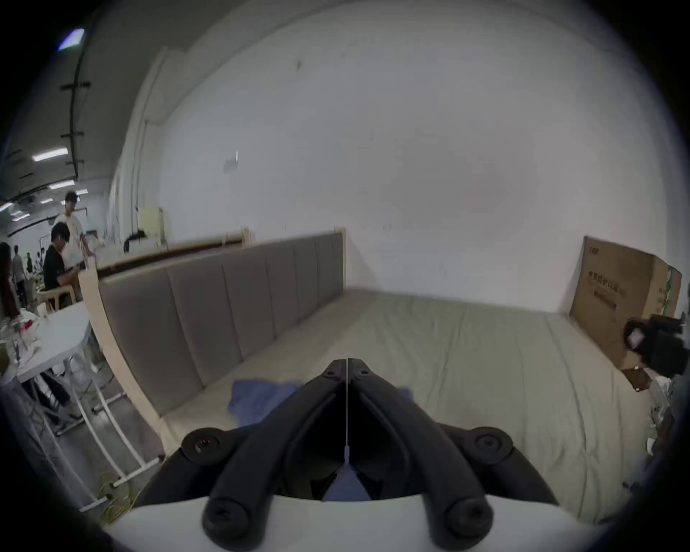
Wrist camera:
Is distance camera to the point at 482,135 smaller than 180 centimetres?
Yes
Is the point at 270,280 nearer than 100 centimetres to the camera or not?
Yes
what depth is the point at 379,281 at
Approximately 121.6 centimetres
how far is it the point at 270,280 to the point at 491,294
Approximately 111.4 centimetres
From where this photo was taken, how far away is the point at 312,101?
Approximately 105.8 centimetres
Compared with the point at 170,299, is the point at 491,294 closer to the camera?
No
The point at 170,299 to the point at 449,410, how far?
Approximately 68.5 centimetres
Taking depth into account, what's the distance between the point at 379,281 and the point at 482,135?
Approximately 105.7 centimetres
